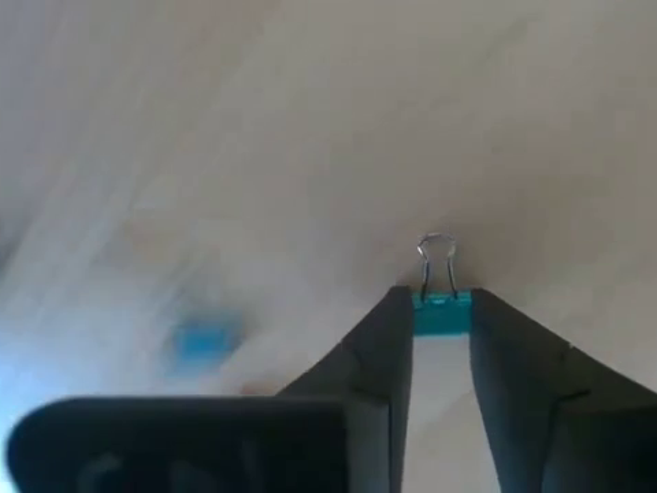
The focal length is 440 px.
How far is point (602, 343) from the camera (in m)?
0.122
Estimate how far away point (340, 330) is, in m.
0.118
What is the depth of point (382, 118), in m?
0.098
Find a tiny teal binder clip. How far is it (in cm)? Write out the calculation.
Position in the image: (442, 308)
Endpoints: (442, 233), (442, 336)
Apparent size = 336 − 233 = 103 px
Physical size ≈ 2.5 cm
Depth = focal length × physical size ÷ apparent size = 440 × 2.5 ÷ 103 = 10.7 cm
